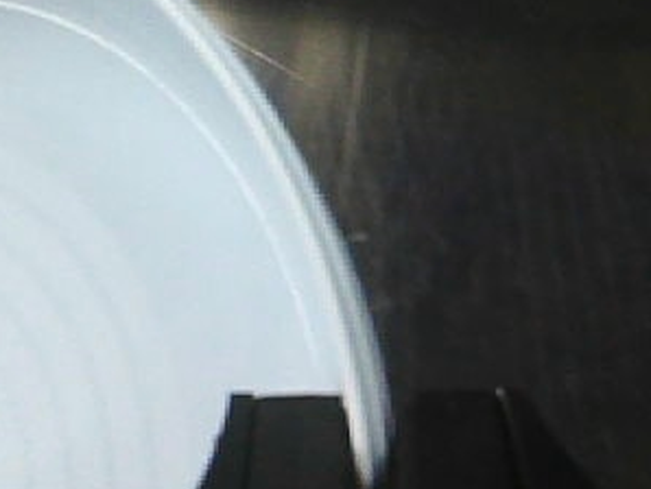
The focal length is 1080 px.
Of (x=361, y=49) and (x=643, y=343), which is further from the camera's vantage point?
(x=361, y=49)

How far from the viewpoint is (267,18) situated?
0.402m

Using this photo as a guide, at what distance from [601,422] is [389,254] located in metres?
0.083

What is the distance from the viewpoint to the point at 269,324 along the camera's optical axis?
170 mm

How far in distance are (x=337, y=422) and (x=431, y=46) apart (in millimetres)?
284

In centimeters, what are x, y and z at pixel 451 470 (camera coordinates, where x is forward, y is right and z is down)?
(10.1, 1.2, 2.1)

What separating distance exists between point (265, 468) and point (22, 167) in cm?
10.5

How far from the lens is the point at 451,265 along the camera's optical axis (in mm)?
335

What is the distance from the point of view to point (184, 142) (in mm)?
178

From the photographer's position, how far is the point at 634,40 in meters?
0.359

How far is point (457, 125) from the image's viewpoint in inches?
14.11

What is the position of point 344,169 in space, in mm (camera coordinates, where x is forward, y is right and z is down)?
(362, 6, -25)

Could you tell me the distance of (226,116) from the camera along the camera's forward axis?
16.4cm

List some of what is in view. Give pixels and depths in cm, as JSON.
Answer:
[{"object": "dark steel table", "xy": [595, 232], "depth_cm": 32.9}]

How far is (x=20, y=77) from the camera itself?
191mm

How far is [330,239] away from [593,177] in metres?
0.233

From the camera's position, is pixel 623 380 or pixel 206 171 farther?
pixel 623 380
